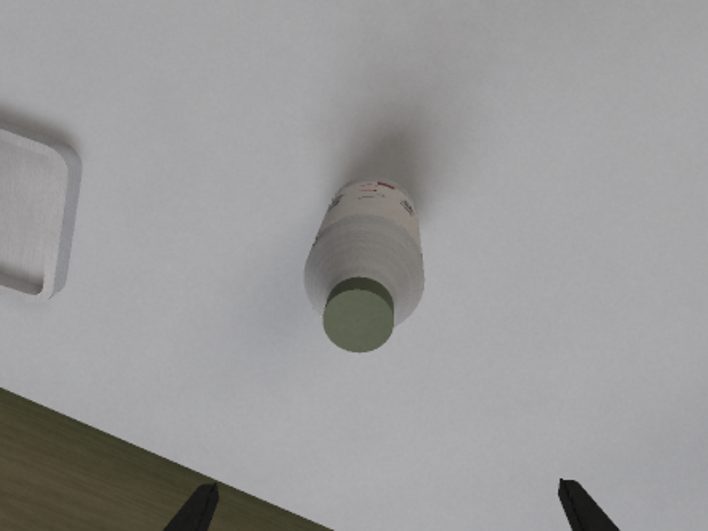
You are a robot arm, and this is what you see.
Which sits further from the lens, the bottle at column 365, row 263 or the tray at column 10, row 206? tray
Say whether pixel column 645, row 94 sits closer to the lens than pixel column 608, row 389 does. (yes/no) yes
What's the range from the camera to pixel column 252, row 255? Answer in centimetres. 37.0
